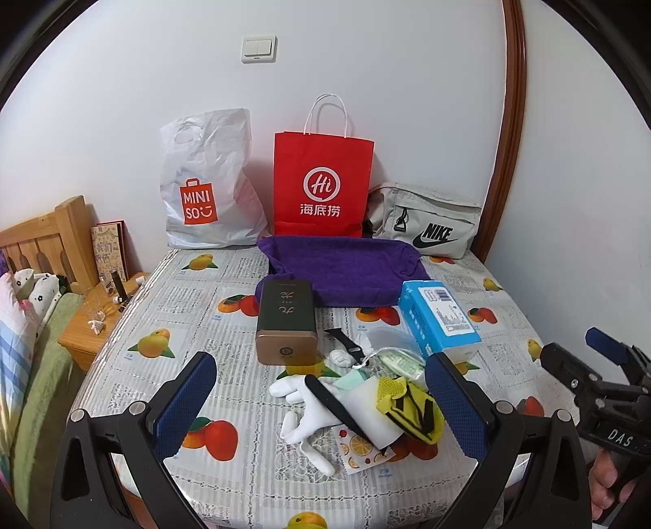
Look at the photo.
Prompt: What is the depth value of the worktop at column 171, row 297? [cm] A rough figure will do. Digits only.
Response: 42

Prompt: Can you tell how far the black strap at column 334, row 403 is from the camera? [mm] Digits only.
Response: 256

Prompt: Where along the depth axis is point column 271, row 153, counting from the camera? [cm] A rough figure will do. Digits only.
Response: 61

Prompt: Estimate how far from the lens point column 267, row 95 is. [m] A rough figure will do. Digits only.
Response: 0.51

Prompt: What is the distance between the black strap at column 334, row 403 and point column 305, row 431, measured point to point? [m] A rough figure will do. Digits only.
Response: 0.05

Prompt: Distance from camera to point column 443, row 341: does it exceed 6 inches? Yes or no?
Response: Yes

